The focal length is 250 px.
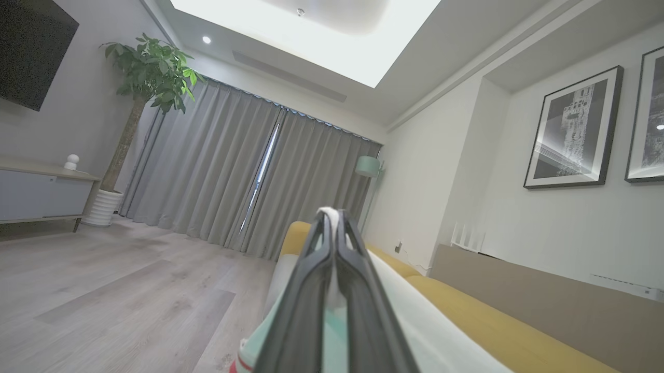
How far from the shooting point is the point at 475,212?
5.804 feet

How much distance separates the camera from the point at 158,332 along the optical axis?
1226 millimetres

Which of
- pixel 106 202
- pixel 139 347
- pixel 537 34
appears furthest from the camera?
pixel 106 202

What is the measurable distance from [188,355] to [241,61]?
3297 millimetres

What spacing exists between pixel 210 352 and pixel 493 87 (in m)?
2.454

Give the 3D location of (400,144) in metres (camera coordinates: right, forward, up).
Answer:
(0.813, 3.022, 0.632)

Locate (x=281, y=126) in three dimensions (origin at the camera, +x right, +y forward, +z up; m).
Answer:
(-0.685, 3.469, 0.982)

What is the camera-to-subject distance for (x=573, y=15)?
1.197 m

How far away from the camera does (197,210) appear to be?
127.26 inches

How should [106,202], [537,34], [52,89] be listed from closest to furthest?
[537,34], [52,89], [106,202]

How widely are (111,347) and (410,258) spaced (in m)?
1.819

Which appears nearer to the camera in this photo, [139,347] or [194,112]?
[139,347]

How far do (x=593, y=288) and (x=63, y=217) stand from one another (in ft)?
10.184

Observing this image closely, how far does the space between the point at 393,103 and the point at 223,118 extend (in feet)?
7.225

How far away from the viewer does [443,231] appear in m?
1.732

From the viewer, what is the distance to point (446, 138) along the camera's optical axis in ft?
6.651

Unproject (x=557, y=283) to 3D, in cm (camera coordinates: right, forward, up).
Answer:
(84.6, 91.4, -32.3)

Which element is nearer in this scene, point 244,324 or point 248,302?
point 244,324

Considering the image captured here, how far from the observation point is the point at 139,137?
300.2 centimetres

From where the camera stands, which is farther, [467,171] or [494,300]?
[467,171]

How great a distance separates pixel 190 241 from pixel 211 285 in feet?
4.038

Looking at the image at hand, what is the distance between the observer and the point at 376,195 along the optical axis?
3236 millimetres

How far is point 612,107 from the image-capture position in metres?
1.130
